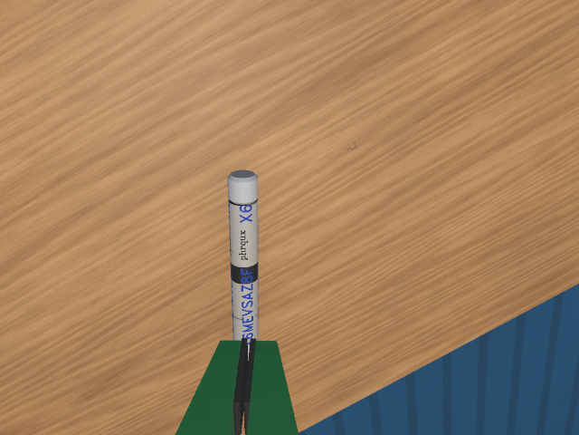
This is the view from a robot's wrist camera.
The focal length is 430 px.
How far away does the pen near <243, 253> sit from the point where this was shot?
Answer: Roughly 0.141m.
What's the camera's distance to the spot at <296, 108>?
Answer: Roughly 0.133m.
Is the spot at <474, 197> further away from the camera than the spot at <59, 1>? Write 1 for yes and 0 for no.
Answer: 1
